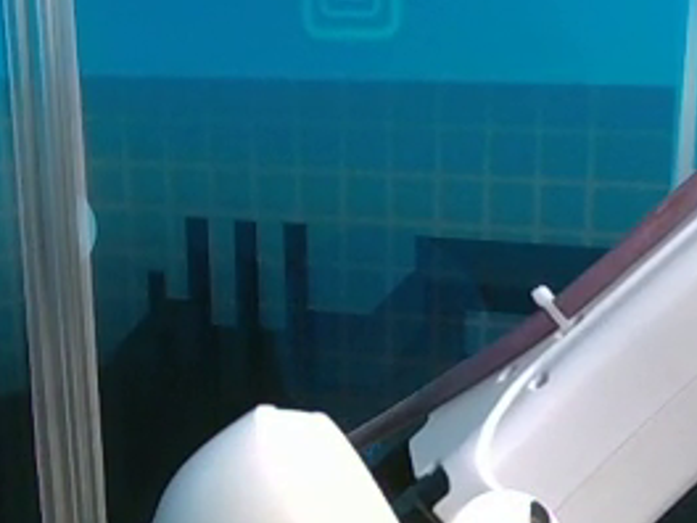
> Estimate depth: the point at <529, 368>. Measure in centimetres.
27.1 centimetres.
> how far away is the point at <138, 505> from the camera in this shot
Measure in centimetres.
90.0 centimetres.
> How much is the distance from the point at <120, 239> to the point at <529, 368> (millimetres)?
641 millimetres.
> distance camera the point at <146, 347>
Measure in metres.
0.872 metres.
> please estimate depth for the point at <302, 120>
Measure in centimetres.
78.6 centimetres.
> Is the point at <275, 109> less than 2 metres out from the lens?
Yes.
